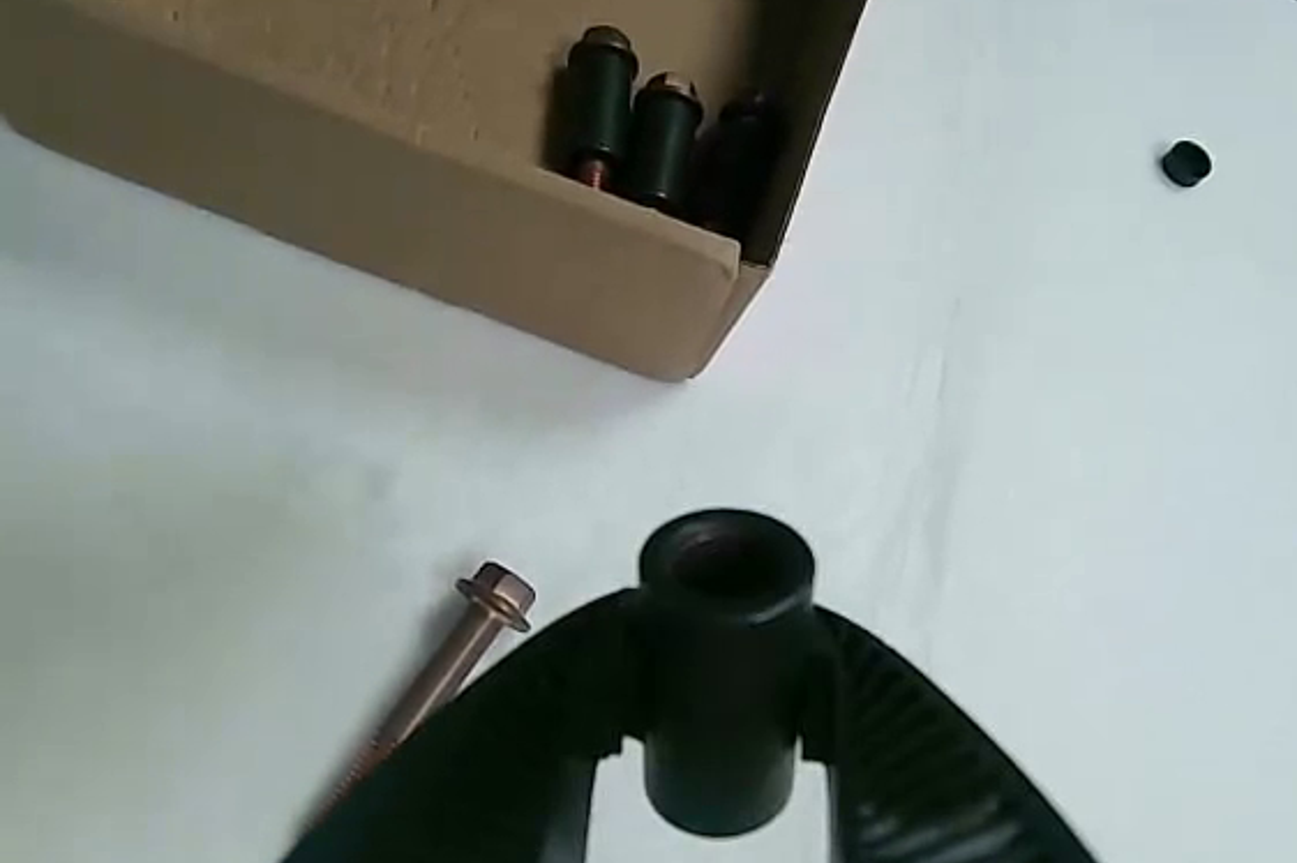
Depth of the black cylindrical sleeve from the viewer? Approximately 0.113 m.
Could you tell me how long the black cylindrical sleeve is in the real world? Approximately 0.042 m.
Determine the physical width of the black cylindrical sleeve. Approximately 0.019 m.
